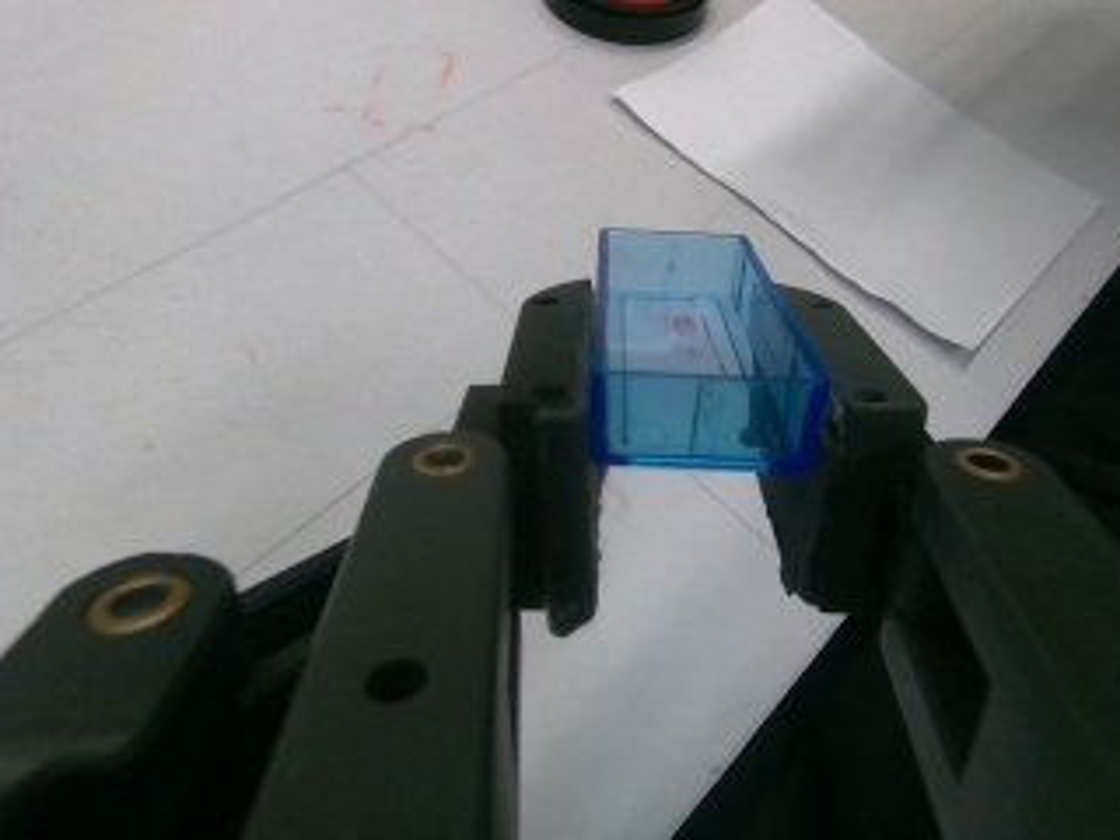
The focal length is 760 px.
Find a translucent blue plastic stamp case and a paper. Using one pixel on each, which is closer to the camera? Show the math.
Translucent blue plastic stamp case: pixel (719, 407), depth: about 9.1 cm
Paper: pixel (904, 194), depth: about 26.3 cm
Depths: 9.1 < 26.3
Closer to the camera: translucent blue plastic stamp case
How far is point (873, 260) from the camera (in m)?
0.24
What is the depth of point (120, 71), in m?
0.25
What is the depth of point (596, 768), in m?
0.16
